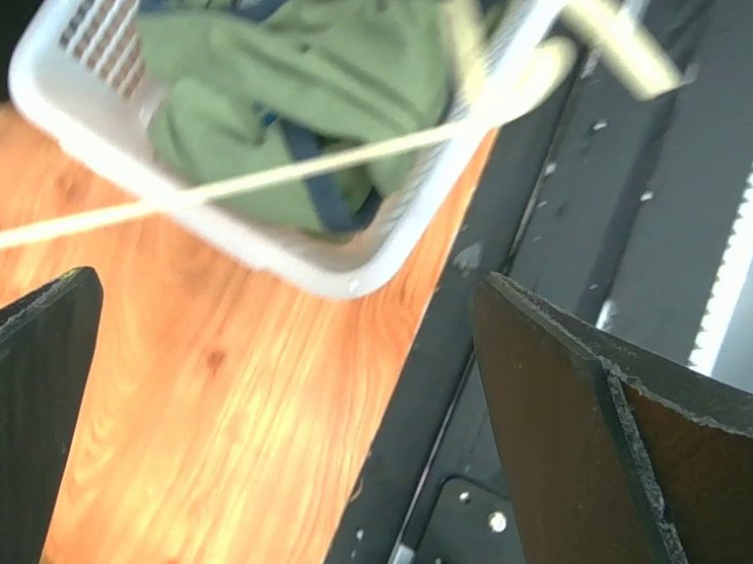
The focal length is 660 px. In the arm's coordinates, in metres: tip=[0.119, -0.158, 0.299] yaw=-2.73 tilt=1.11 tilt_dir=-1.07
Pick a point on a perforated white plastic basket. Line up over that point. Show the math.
Perforated white plastic basket: at (87, 95)
Where the gripper would land: (368, 335)
Offset right in the picture ≈ -0.180 m
Offset up in the picture ≈ 0.154 m
Picture right, in the arm's axes = (cos(yaw), sin(yaw)) = (cos(-2.73), sin(-2.73)) = (-0.916, -0.400)
Picture up, in the arm's axes = (-sin(yaw), cos(yaw)) = (0.400, -0.916)
Move = offset right × picture right + offset up × picture up = -0.180 × (-0.916, -0.400) + 0.154 × (0.400, -0.916) = (0.226, -0.069) m
New position = tip + move = (0.119, -0.158) + (0.226, -0.069) = (0.345, -0.227) m
Distance to move = √(0.226² + (-0.069)²) = 0.236 m
Lined up before moving (within 0.02 m)? 0.236 ≥ 0.02, so no
